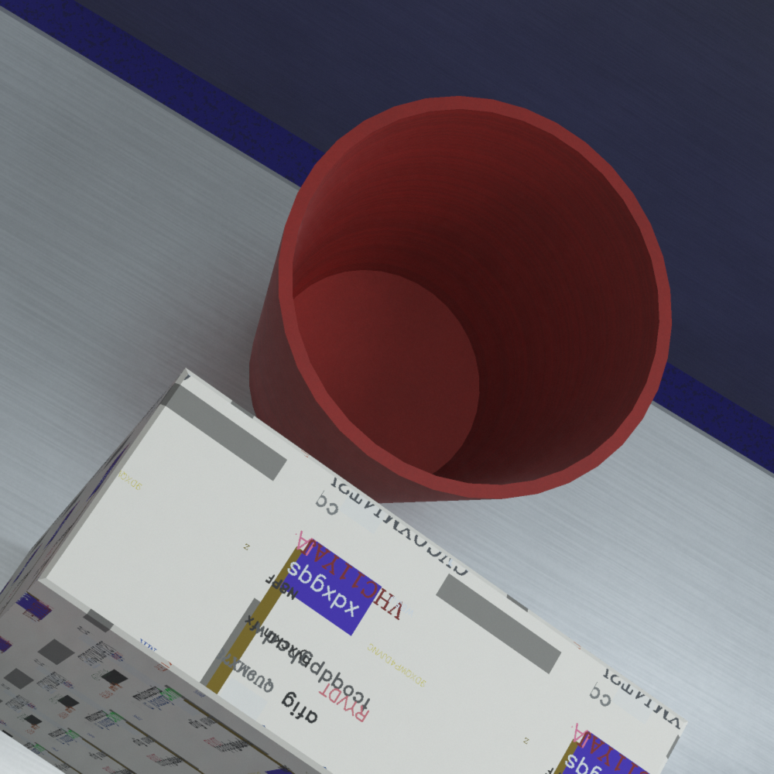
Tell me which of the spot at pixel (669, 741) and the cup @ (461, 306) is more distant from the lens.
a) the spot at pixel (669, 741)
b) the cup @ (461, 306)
b
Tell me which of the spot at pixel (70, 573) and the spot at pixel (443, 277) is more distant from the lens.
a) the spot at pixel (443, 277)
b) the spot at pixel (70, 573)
a
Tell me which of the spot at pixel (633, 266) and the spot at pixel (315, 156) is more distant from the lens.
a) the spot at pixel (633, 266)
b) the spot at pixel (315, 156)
b
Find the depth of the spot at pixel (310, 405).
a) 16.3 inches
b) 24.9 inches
a
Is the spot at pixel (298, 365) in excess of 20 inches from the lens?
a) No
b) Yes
a
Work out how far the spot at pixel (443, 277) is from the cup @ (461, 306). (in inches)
0.4 inches.
